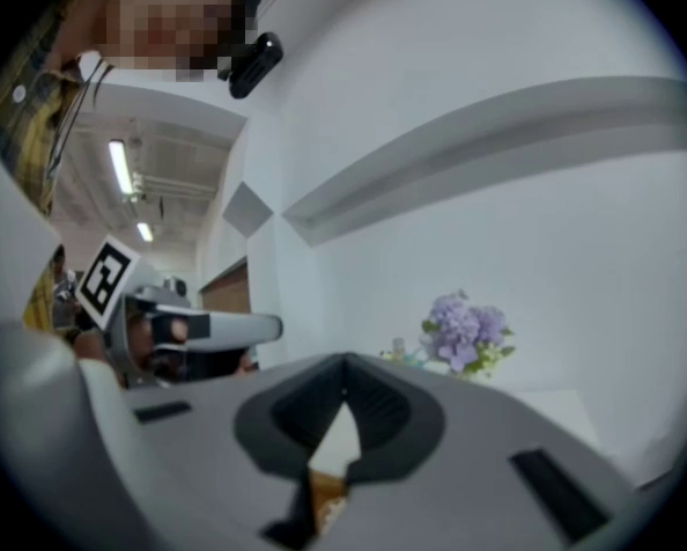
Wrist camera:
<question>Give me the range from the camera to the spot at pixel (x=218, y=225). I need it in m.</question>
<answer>Roughly 2.074 metres.</answer>
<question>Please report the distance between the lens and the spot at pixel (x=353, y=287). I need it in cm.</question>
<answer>Looks like 68.8 centimetres.</answer>
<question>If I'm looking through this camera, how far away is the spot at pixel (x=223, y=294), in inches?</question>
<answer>Roughly 90.9 inches from the viewpoint.</answer>
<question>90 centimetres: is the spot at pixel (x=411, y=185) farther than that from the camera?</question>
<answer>no</answer>
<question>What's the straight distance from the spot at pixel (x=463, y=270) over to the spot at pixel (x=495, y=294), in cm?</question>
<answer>Estimated: 10.9 centimetres.</answer>
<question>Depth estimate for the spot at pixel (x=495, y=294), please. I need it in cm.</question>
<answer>About 37.4 centimetres.</answer>
